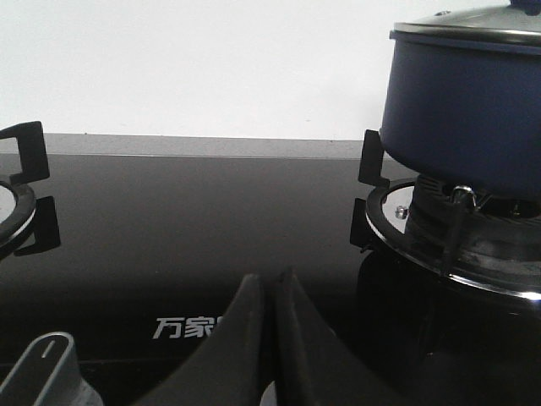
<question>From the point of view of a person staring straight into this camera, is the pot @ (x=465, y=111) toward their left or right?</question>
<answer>left</answer>
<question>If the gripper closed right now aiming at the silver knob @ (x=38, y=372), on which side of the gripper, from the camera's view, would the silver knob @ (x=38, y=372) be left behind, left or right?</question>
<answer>left</answer>
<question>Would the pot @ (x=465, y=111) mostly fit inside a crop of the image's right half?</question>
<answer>yes</answer>
